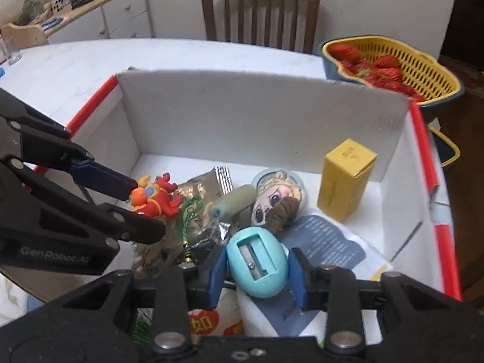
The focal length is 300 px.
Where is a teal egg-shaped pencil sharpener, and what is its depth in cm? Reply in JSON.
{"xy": [258, 262], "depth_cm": 13.7}
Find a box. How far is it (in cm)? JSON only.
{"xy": [258, 111], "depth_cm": 26.6}
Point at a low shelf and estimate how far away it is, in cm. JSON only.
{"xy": [85, 11], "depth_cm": 79.5}
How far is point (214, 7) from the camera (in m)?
1.028
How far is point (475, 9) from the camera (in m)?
1.773
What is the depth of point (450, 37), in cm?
205.1
